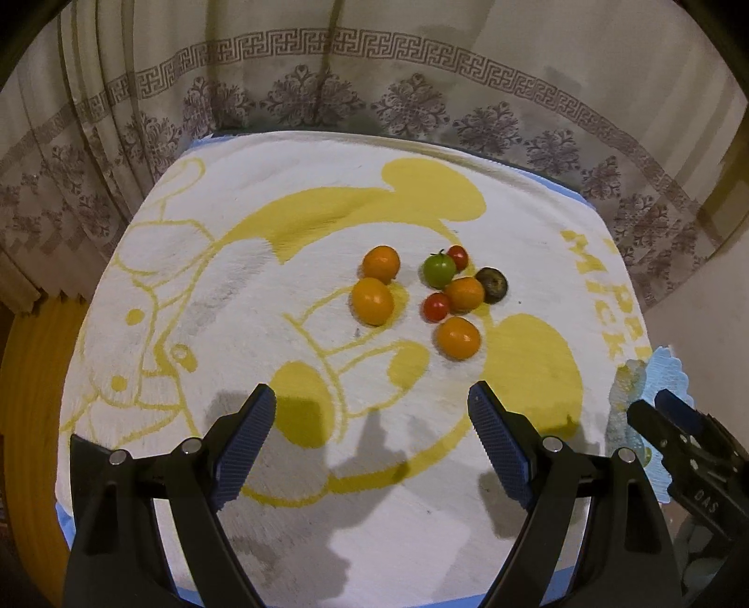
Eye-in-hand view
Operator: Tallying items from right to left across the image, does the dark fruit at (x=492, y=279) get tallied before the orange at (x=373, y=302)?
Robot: yes
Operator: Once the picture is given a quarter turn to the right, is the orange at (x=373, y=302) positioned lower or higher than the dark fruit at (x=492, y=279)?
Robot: higher
